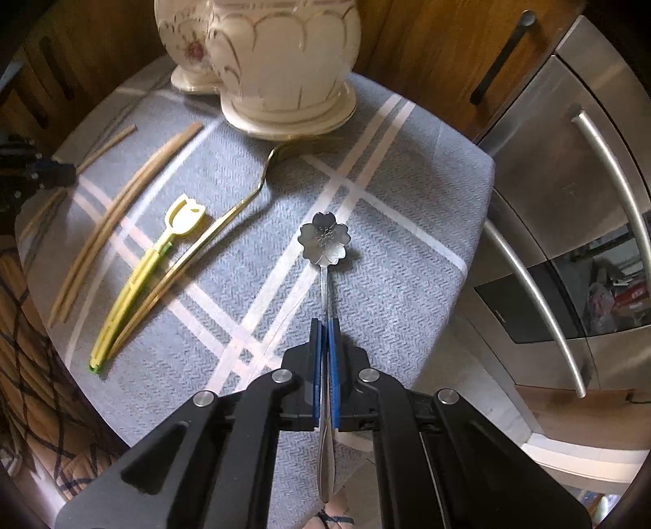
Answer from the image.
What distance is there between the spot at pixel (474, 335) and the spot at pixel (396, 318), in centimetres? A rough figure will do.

60

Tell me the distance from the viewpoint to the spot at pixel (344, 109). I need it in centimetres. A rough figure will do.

15

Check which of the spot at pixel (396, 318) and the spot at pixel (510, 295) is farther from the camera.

spot at pixel (510, 295)

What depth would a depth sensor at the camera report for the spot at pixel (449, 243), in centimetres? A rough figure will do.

16

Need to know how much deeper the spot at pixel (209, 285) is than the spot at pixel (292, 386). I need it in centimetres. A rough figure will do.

6

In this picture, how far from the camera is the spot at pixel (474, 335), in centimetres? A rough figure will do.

58

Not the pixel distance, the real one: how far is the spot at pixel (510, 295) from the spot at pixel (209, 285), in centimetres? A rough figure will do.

49

